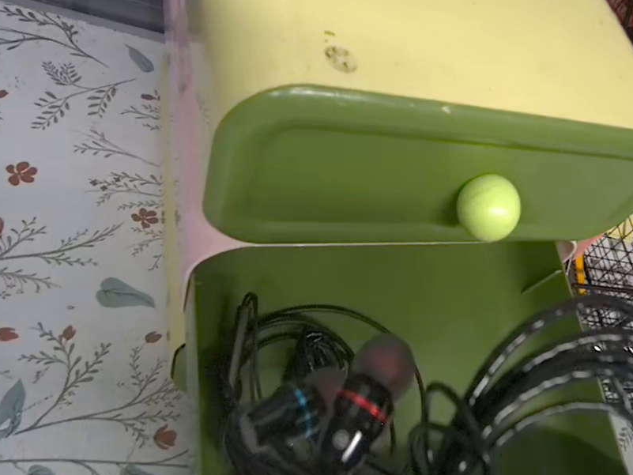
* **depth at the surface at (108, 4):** 0.483 metres
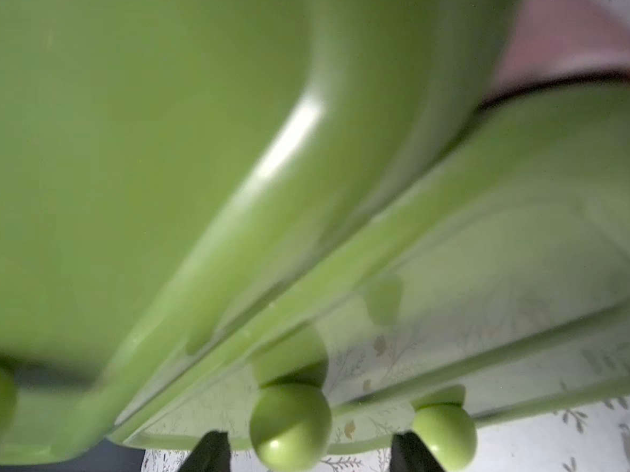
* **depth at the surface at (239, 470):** 0.330 metres
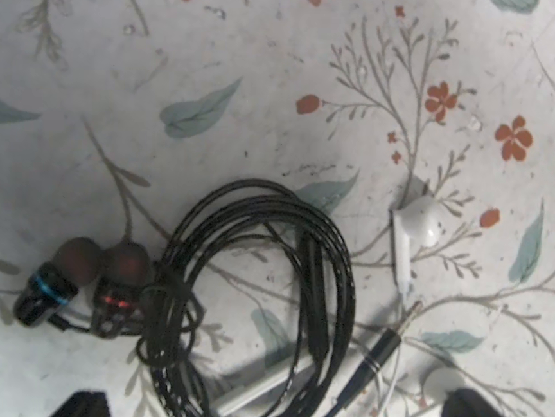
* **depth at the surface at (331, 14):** 0.132 metres
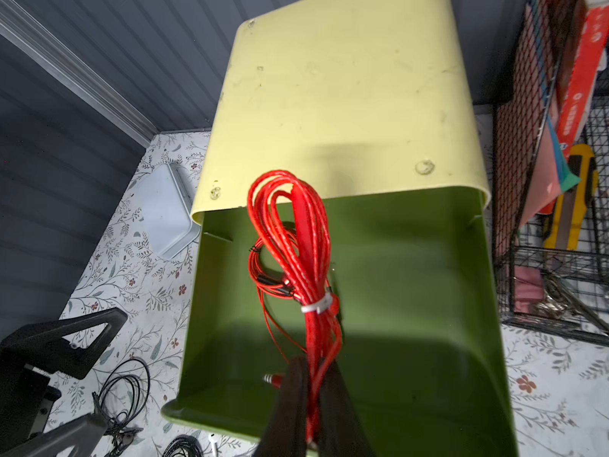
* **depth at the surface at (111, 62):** 0.528 metres
